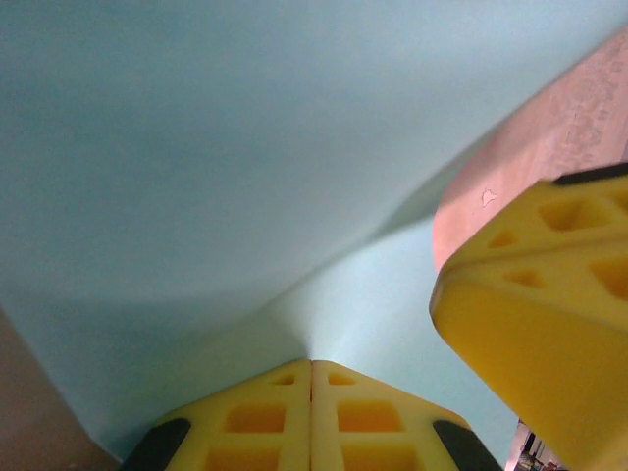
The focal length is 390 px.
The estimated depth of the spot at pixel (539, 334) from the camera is 6.3 cm.
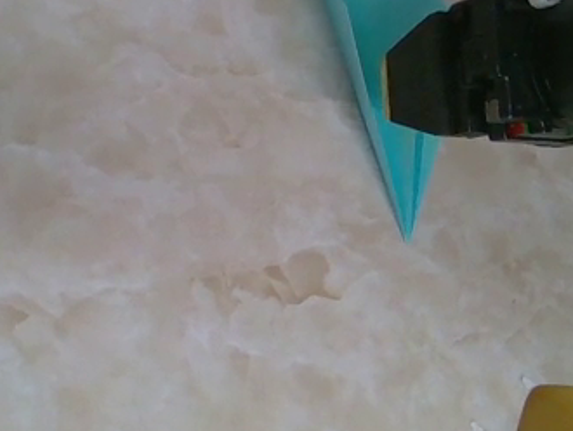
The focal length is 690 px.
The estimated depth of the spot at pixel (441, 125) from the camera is 34.0 cm.
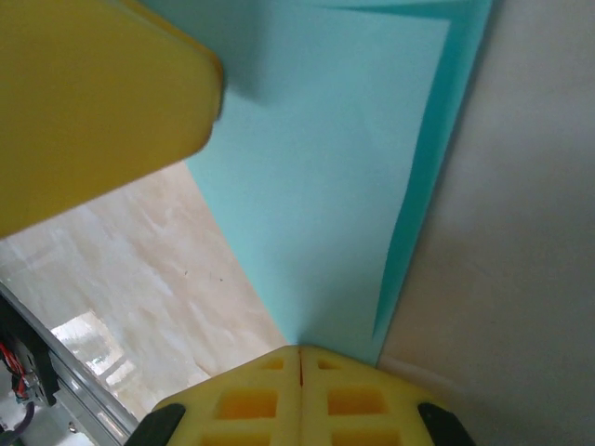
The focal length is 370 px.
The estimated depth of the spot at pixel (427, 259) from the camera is 6.4 cm.
